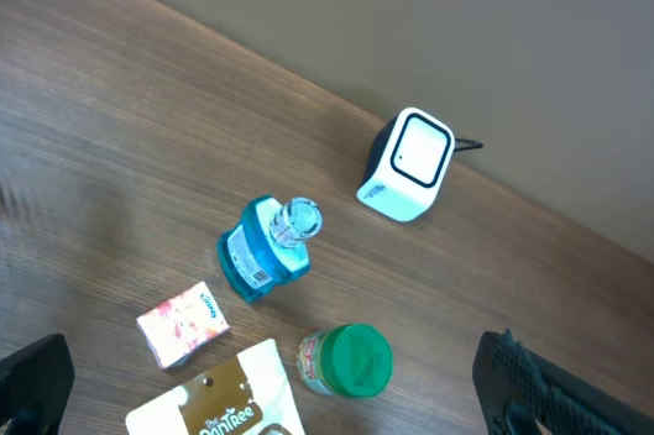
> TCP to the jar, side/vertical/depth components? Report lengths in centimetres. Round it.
Right by 6 cm, down by 21 cm, forward by 20 cm
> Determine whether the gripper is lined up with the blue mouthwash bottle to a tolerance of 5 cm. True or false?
False
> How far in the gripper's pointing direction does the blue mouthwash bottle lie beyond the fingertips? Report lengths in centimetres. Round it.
21 cm
